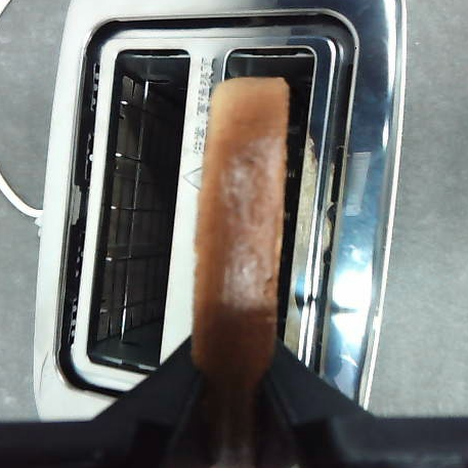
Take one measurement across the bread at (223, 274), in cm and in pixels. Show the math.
Real size ≈ 1.6 cm
Opposite edges: (194, 273), (277, 278)
Size in pixels = √((277 - 194)² + (278 - 273)²) = 83 px
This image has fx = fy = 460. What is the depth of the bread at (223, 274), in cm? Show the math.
Depth = focal length · real size / size in pixels = 460 · 1.6 / 83 = 8.9 cm
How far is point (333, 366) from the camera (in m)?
0.177
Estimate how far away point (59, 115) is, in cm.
21.8
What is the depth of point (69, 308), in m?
0.221
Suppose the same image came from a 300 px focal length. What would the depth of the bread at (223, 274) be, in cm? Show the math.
Depth = focal length · real size / size in pixels = 300 · 1.6 / 83 = 5.8 cm
